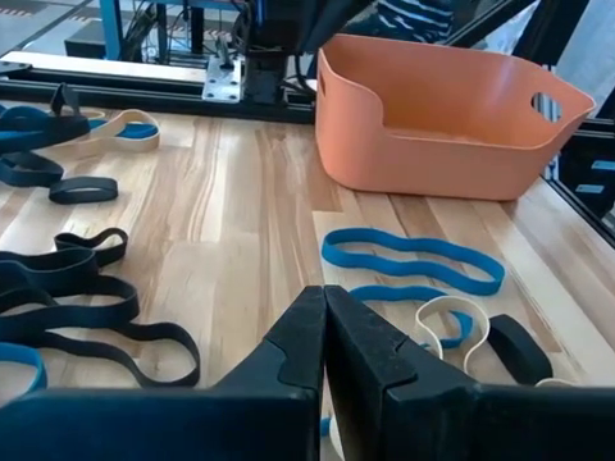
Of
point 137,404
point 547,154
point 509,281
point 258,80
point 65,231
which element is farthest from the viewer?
point 258,80

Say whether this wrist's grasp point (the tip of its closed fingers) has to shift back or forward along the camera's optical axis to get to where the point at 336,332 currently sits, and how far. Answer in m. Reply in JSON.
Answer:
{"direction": "back", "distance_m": 0.025}

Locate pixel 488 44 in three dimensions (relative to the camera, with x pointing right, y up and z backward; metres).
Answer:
(0.242, 0.249, -0.565)

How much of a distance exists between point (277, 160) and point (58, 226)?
0.242m

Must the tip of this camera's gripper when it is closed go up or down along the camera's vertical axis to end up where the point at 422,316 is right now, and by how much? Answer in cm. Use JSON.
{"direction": "down", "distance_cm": 4.2}

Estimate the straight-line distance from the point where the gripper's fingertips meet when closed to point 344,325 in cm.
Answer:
2.8

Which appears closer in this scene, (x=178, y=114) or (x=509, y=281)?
(x=509, y=281)

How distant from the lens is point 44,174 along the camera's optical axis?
37.1 cm

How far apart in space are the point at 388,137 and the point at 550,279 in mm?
197

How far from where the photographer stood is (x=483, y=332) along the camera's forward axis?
0.999 ft

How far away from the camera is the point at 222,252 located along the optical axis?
1.153 ft

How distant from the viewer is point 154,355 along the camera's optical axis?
26.4 cm

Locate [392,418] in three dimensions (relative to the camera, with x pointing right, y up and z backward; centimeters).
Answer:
(1.2, -2.6, -5.7)

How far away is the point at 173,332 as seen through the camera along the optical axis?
0.271 metres

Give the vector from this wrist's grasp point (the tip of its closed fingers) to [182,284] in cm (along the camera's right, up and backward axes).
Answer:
(-10.1, -2.2, -20.6)

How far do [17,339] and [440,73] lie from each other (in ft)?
1.748

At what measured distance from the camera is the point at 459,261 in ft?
1.270

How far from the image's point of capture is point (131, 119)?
48.4 centimetres

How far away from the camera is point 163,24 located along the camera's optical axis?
257.5 cm

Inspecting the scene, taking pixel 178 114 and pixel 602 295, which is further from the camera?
pixel 178 114

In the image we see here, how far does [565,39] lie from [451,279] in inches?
15.77

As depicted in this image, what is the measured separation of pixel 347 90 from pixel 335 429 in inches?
11.54

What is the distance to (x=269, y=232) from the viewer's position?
0.383 m

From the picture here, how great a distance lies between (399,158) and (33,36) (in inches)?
158.30

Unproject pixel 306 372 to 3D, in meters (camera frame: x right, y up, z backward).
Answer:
(0.000, -0.021, -0.062)

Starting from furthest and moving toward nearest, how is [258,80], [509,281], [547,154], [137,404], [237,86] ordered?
[237,86] > [258,80] > [547,154] > [509,281] > [137,404]

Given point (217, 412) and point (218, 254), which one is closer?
point (217, 412)
